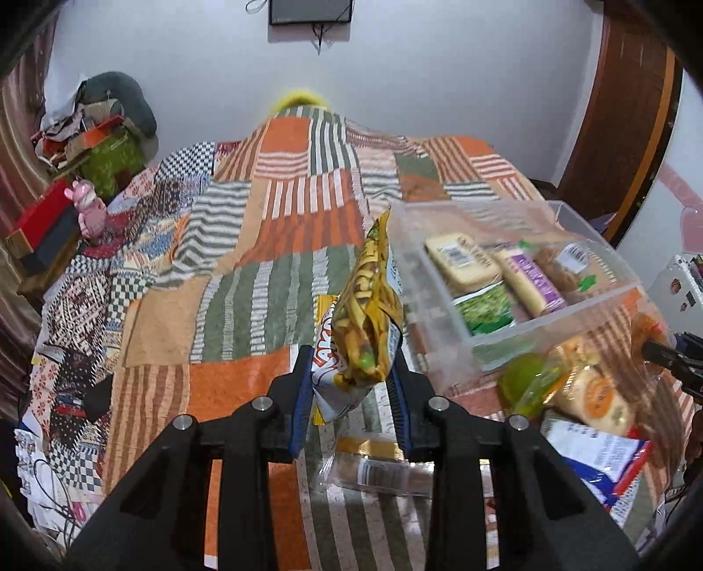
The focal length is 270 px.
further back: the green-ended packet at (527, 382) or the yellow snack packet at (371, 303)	The green-ended packet.
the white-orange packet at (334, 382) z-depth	9 centimeters.
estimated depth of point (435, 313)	18 centimeters.
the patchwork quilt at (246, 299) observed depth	26 centimeters.
